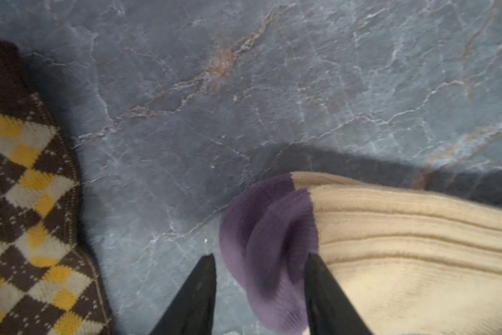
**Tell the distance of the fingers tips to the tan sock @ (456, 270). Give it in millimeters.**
100 millimetres

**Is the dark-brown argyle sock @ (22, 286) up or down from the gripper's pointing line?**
down

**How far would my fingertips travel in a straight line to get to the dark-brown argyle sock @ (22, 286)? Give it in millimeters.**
133 millimetres

